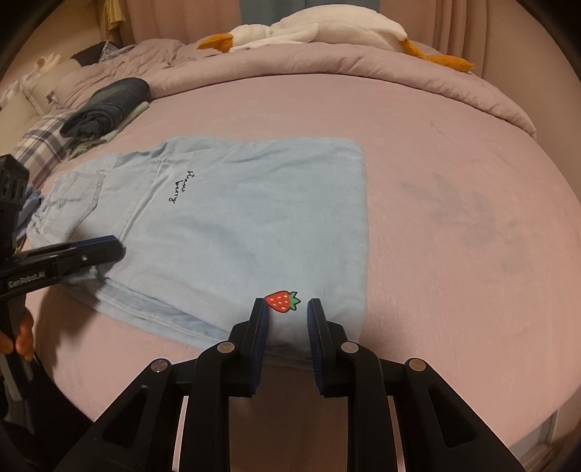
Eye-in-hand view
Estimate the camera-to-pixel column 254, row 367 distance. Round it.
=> 7 cm
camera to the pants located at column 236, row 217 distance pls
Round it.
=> 15 cm
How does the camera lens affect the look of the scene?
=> The wide-angle lens makes the edges of the bed look curved.
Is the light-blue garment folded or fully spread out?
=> Folded
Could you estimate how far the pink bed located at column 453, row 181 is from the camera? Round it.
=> 18 cm
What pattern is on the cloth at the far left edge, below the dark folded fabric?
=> It has a plaid pattern of crossing lines.
